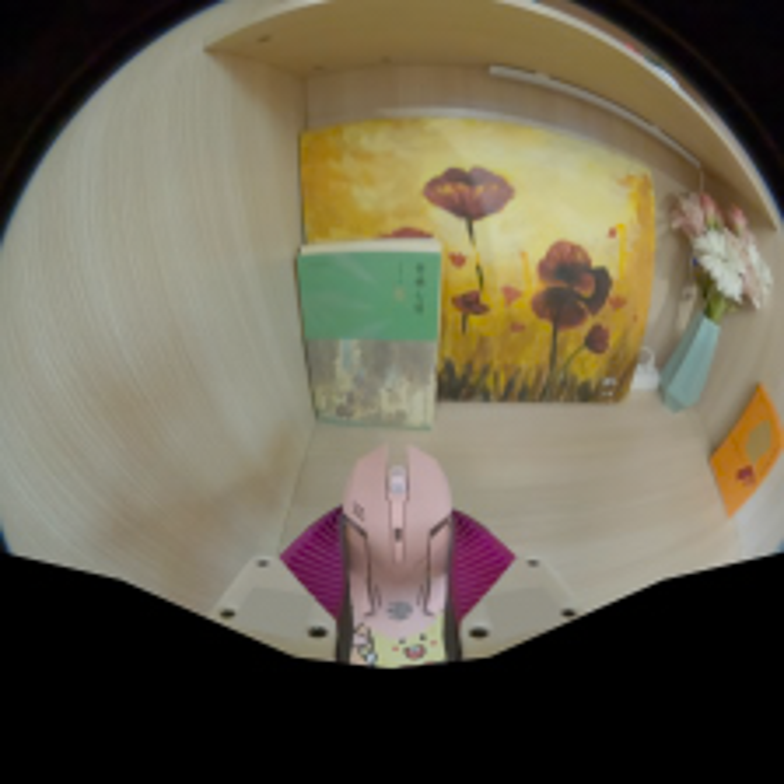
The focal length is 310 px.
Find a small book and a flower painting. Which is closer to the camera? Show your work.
Small book: at (372, 309), depth ≈ 34.7 cm
Flower painting: at (544, 239), depth ≈ 31.1 cm
Depths: 31.1 < 34.7
Answer: flower painting
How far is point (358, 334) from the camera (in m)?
0.36
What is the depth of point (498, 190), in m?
0.29
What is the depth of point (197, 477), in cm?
18.2
